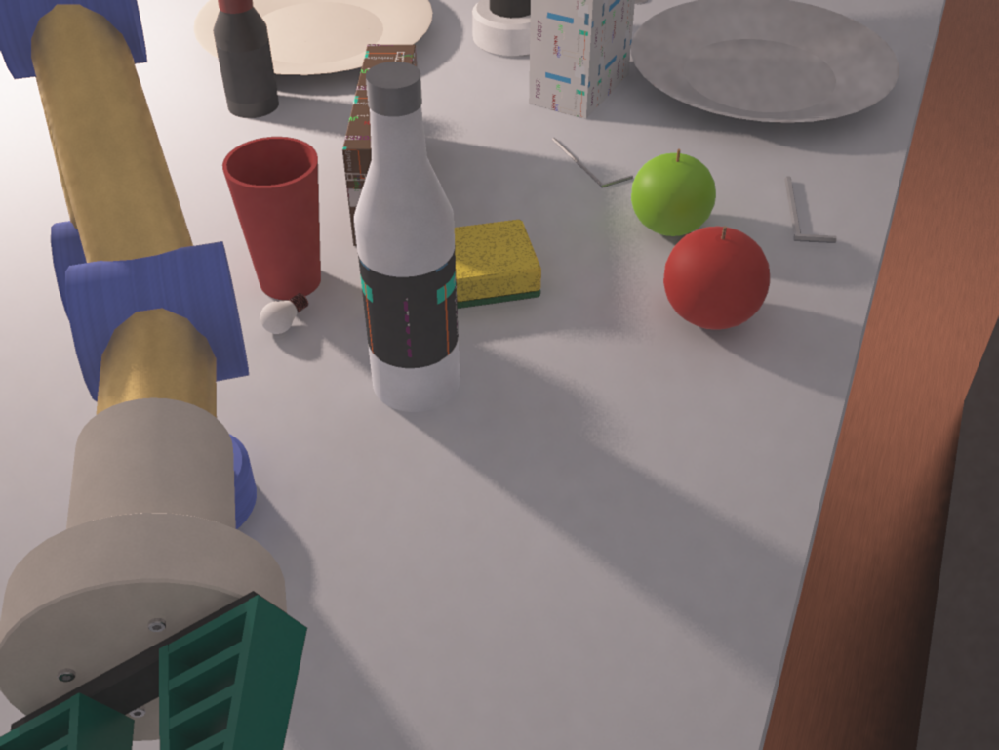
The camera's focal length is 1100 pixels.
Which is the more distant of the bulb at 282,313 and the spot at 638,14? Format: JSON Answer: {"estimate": "spot at 638,14"}
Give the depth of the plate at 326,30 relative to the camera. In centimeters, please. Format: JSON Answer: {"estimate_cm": 113}
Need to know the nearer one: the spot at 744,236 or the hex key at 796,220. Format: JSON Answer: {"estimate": "spot at 744,236"}
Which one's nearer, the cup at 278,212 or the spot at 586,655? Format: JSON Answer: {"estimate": "spot at 586,655"}
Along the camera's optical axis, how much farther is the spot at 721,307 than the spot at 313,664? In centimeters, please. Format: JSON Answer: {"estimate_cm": 16}
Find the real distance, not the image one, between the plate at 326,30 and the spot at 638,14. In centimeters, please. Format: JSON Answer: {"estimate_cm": 33}
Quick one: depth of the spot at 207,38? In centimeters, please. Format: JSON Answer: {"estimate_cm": 109}
